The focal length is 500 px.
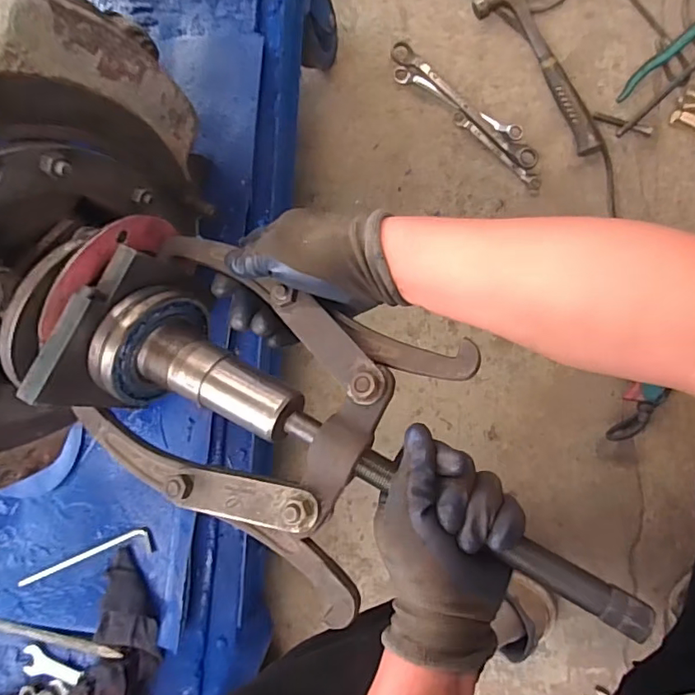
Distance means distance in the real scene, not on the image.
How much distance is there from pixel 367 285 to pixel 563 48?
0.685 m

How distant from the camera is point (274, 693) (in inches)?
16.88

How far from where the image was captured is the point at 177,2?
0.755 meters

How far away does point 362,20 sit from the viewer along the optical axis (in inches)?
35.18

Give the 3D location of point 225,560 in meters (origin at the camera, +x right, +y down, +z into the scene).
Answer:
(-0.150, 0.281, 0.704)

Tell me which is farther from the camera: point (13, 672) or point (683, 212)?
point (13, 672)

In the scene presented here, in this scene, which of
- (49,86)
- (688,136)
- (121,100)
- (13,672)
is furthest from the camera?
(13,672)

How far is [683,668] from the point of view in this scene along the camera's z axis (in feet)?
1.339

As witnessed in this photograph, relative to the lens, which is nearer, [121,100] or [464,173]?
[121,100]

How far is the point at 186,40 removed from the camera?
74.5 centimetres

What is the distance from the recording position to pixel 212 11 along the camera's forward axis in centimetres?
73.4

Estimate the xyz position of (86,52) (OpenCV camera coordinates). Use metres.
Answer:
(-0.196, -0.232, 0.433)

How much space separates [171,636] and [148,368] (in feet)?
1.407

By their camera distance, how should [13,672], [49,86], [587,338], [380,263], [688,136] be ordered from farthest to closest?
1. [13,672]
2. [688,136]
3. [49,86]
4. [380,263]
5. [587,338]

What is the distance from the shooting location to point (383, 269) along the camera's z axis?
0.369 metres

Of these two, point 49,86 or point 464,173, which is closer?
point 49,86

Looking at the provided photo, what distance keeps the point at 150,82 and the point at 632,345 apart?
46.7cm

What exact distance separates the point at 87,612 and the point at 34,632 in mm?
85

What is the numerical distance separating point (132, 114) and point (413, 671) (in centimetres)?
50.2

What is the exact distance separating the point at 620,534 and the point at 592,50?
77.8cm

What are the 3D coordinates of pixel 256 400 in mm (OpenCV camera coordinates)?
(-61, 39, 390)

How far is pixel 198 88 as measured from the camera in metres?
0.735

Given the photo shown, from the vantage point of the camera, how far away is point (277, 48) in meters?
0.698
